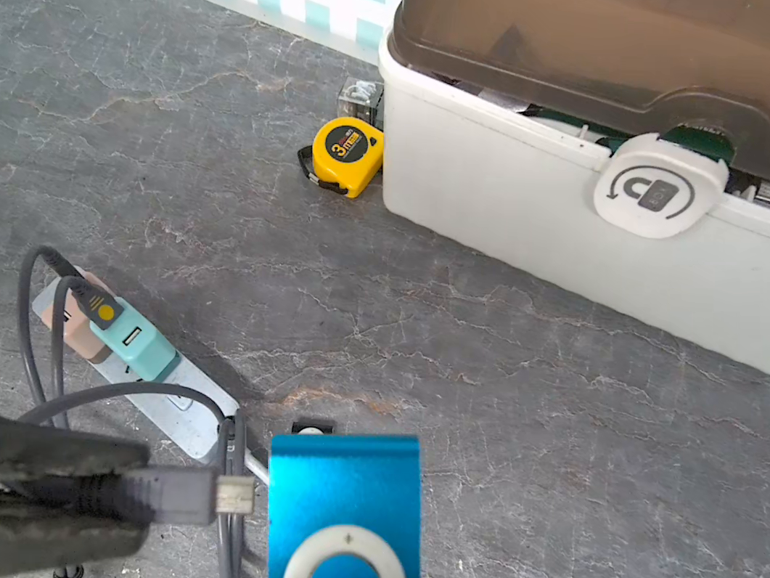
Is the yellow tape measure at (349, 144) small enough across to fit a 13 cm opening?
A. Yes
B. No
A

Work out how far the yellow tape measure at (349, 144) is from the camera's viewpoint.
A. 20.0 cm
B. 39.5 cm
B

